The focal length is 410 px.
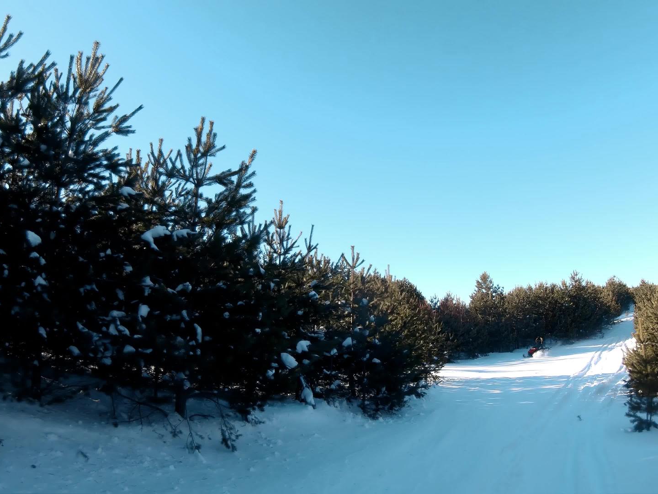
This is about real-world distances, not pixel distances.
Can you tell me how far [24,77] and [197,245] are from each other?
11.9 ft

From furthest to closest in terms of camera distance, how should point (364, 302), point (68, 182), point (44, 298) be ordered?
point (364, 302), point (68, 182), point (44, 298)

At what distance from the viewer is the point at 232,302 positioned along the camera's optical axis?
7.64 metres

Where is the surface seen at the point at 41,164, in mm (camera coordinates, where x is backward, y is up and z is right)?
(-6581, 1252, -4374)

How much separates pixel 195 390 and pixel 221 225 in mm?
3217

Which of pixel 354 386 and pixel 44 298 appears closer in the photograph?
pixel 44 298

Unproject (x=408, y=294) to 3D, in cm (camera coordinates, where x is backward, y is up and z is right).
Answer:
(-2718, -318, 538)

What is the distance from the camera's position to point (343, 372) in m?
11.9

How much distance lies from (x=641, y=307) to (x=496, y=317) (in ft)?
53.1

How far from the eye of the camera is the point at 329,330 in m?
11.3

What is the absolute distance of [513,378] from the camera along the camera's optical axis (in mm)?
17814

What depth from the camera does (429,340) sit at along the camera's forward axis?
1547cm

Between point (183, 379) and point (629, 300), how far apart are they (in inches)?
2751

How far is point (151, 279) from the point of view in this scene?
7.05 meters

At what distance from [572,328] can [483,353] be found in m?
8.04

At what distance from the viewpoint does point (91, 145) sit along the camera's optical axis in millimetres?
7251

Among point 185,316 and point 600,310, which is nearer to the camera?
point 185,316

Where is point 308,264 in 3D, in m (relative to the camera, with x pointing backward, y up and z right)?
(-11.34, -0.49, -0.53)

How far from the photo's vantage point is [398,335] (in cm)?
1181

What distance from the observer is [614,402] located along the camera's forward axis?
1144 centimetres

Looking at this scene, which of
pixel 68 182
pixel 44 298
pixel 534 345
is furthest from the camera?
pixel 534 345

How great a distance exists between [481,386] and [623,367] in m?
6.58

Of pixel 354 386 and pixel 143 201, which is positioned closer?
pixel 143 201
